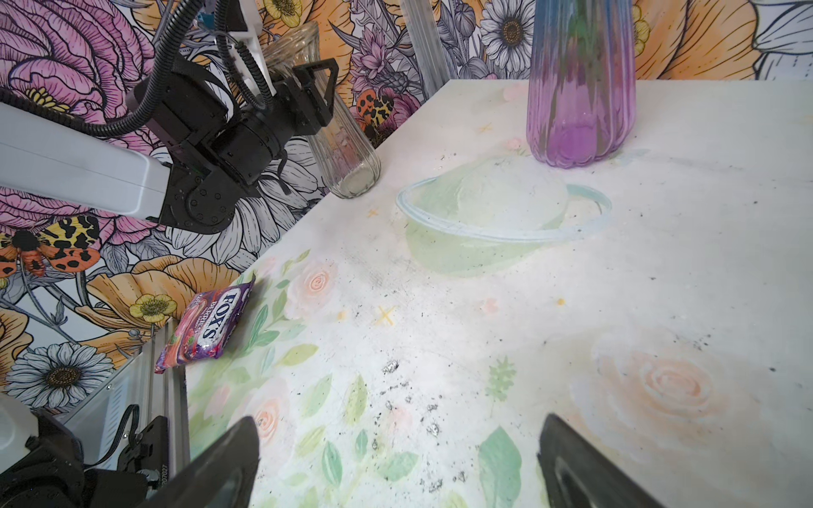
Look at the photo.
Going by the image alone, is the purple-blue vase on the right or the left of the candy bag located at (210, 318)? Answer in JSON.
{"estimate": "right"}
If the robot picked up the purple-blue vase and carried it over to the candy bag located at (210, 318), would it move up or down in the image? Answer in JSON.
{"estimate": "down"}
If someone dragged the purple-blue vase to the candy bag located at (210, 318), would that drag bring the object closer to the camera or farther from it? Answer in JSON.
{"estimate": "farther"}
